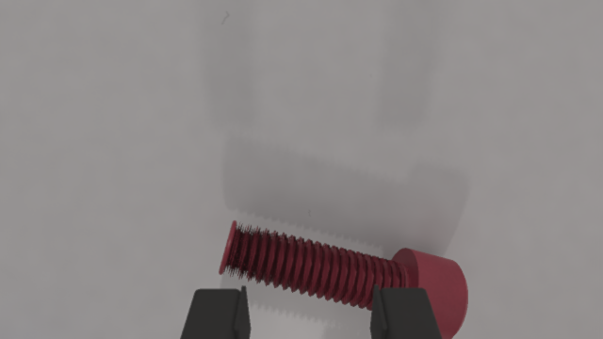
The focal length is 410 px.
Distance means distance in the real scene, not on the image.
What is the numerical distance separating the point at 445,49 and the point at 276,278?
0.298 feet

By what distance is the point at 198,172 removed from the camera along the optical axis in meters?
0.145

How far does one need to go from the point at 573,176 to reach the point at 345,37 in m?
0.095

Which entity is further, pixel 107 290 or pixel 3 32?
pixel 107 290

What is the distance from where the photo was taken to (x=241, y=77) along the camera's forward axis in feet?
0.419

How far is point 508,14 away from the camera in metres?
0.117

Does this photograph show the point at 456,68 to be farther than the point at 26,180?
No

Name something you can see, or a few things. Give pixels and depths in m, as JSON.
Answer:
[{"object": "bolt", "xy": [347, 272], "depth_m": 0.138}]

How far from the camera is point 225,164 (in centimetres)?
14.3

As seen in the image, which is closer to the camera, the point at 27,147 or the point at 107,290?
the point at 27,147

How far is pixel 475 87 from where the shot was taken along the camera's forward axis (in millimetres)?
128

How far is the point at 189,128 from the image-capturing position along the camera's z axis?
0.137m

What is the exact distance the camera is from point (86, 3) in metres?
0.118

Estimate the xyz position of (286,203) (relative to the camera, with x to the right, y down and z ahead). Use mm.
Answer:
(-5, 13, 151)

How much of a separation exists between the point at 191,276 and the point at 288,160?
69 millimetres

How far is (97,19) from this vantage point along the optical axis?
12.0cm

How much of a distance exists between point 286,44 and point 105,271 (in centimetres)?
12.1

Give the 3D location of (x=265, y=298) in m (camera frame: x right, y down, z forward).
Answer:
(-0.016, 0.056, 0.176)
